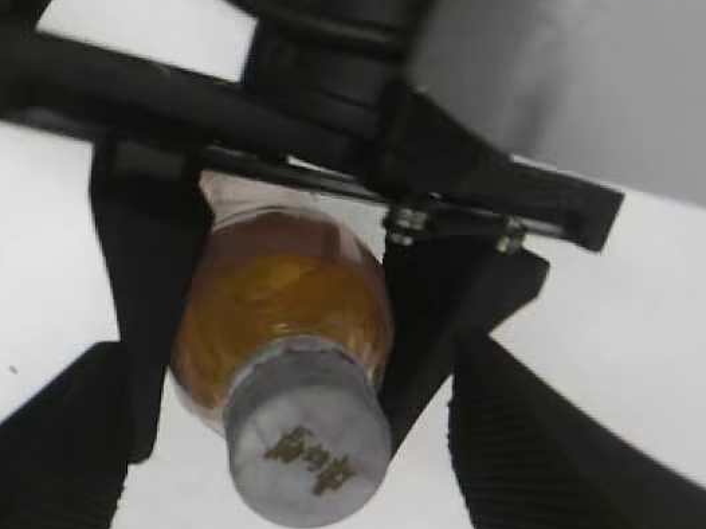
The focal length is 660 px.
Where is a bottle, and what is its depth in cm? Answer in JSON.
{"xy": [282, 345], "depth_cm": 13.4}
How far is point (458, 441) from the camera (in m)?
0.117
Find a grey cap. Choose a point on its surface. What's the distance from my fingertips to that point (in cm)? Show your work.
Where the fingertips would meet: pixel (296, 391), depth ≈ 12.1 cm
Grey cap: pixel (306, 426), depth ≈ 12.0 cm
Forward = object depth - fingertip depth = 12.0 - 12.1 = -0.1 cm
Right of the fingertips ≈ 0.2 cm
Down from the fingertips ≈ 0.6 cm
Distance = sqrt(forward^2 + right^2 + down^2) = sqrt((-0.1)^2 + 0.2^2 + 0.6^2) = 0.6 cm
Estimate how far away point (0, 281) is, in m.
0.312
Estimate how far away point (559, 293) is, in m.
0.382
